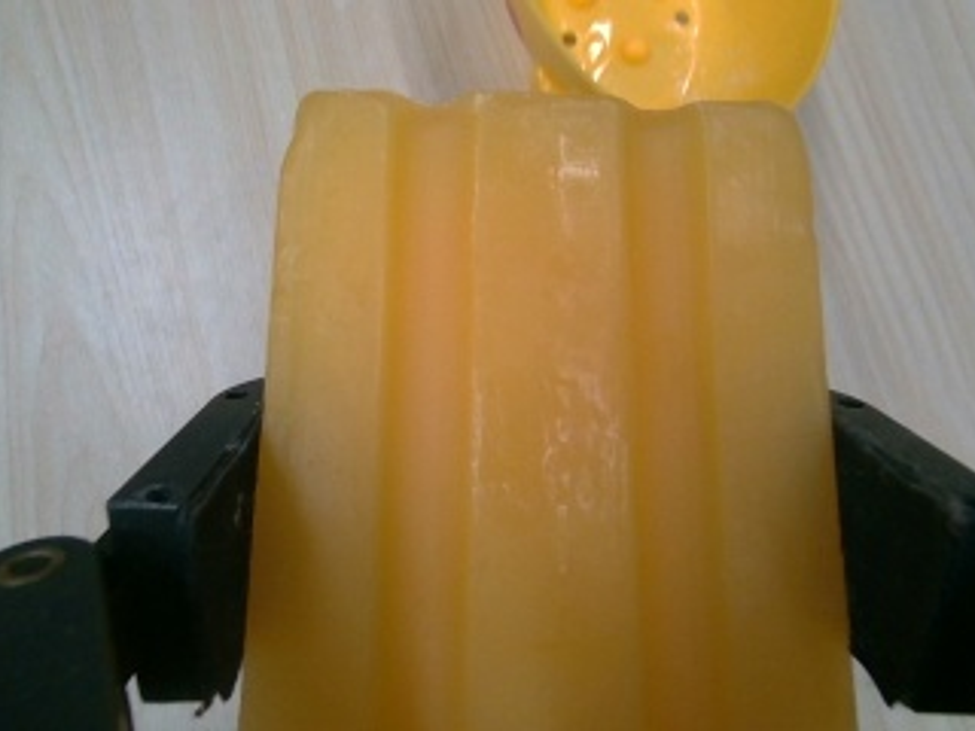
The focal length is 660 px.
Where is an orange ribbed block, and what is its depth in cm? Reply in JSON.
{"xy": [549, 561], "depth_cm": 7.4}
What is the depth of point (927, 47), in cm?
20.8
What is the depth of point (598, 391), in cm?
7.8
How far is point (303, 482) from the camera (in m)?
0.08
